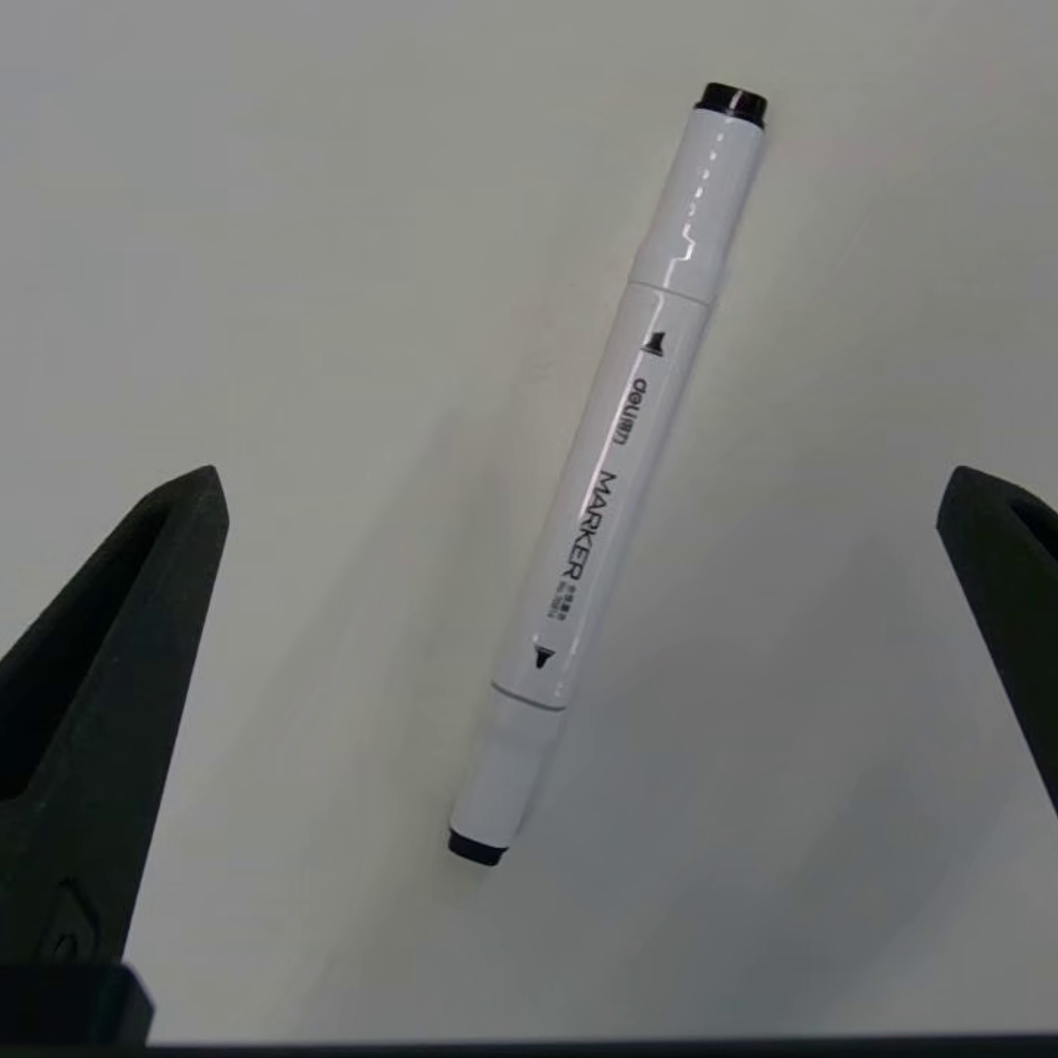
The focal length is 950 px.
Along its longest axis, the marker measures 153mm.
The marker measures 15mm across.
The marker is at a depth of 169mm.
